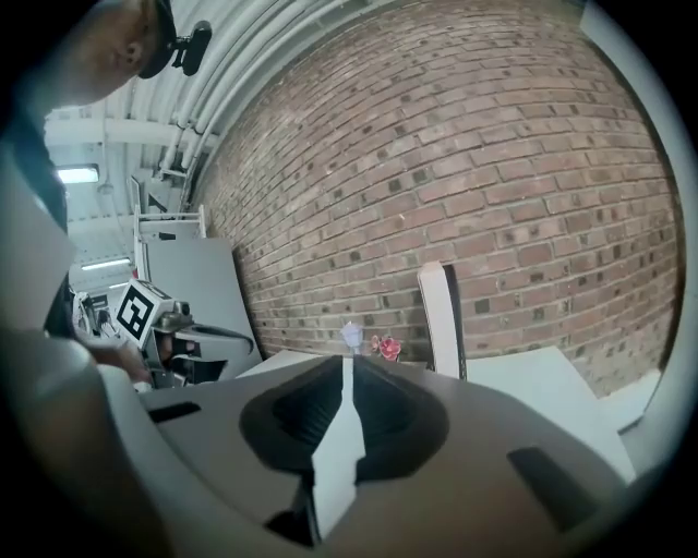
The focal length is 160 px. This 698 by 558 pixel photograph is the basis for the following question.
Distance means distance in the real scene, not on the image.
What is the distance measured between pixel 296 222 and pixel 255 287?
521 millimetres

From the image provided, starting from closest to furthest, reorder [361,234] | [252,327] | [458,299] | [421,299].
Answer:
1. [458,299]
2. [421,299]
3. [361,234]
4. [252,327]

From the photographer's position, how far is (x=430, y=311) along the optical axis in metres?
0.237

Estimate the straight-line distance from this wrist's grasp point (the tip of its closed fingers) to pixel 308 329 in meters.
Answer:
0.707

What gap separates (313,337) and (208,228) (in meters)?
1.488

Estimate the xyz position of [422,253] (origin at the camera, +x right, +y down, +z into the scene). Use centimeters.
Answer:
(21.7, -7.2, 45.7)

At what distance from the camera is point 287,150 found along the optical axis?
2.097ft

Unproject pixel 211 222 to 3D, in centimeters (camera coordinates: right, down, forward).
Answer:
(-127.0, -50.8, 121.8)

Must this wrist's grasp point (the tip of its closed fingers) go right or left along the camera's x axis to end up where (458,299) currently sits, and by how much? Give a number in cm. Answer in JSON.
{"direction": "right", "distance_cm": 32.2}

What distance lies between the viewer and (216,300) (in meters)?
0.785

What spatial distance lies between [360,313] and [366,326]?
5.5 cm

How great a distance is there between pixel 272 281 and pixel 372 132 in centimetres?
81.0

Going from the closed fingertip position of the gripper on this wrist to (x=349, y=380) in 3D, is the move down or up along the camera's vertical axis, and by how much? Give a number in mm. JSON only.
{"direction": "down", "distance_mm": 298}

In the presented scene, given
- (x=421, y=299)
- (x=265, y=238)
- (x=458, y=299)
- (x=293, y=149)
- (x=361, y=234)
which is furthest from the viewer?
(x=265, y=238)

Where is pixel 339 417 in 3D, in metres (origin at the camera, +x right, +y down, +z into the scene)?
(-0.023, 0.369, 0.355)

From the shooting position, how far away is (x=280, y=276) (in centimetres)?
79.0

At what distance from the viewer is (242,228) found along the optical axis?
91.9 centimetres

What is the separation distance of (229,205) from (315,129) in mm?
846

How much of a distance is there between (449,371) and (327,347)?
578 mm

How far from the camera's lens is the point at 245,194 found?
2.793 feet

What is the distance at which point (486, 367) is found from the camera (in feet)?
1.159

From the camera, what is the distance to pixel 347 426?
322 mm

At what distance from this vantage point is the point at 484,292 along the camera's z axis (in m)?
0.384

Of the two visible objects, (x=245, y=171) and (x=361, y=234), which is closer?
(x=361, y=234)

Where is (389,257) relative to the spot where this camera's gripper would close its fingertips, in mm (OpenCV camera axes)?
(137, -116, 401)

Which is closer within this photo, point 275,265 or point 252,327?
point 275,265

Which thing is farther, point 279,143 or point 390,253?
point 279,143
